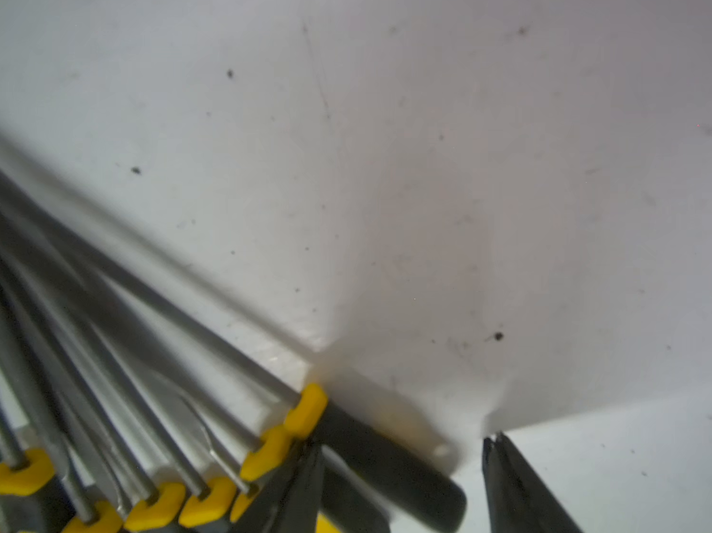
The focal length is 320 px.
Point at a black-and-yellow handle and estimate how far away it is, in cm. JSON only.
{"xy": [391, 469], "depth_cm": 10.0}
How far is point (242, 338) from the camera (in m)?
0.092
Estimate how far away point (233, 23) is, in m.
0.065
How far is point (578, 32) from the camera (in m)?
0.065
